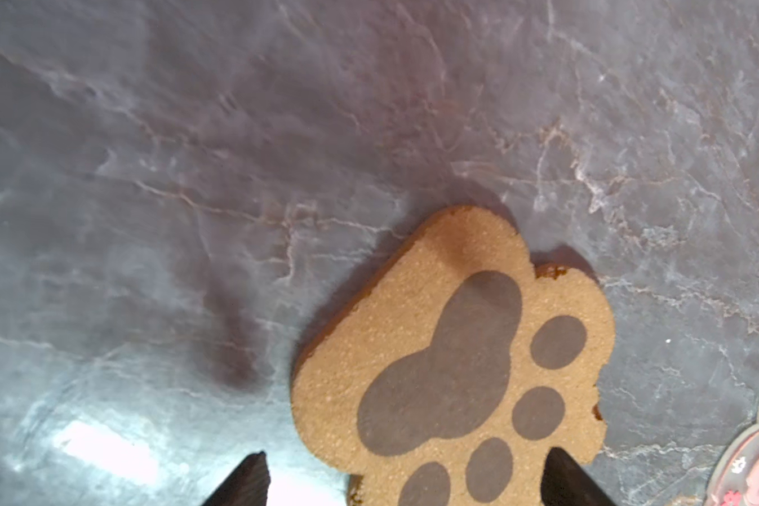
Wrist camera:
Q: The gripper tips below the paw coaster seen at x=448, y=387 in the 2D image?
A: Yes.
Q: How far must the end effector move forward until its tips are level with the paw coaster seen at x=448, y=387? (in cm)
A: Approx. 3.4 centimeters.
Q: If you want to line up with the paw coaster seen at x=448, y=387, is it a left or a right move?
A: Right, no doubt.
